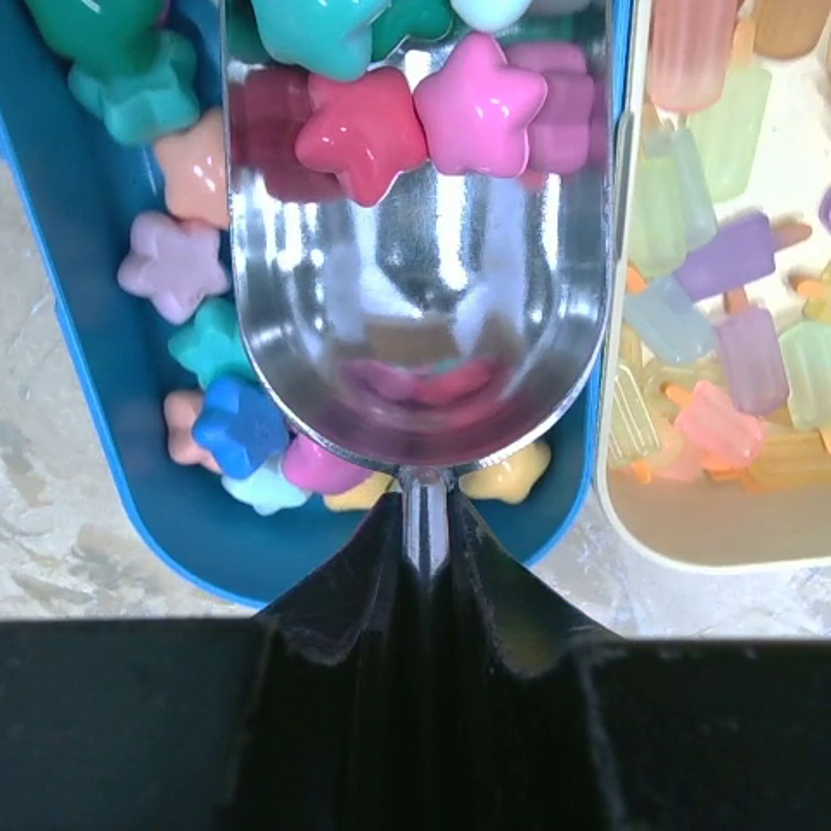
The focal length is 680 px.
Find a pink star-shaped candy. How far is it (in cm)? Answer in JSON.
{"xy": [478, 104], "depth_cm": 10.9}
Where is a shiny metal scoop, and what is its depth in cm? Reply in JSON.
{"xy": [425, 328], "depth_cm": 11.8}
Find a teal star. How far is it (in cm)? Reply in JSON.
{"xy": [205, 345], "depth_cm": 15.3}
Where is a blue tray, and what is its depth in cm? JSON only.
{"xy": [82, 186], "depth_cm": 13.0}
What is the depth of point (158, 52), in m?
0.12
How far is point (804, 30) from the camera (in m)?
0.14
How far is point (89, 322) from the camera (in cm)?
13.0
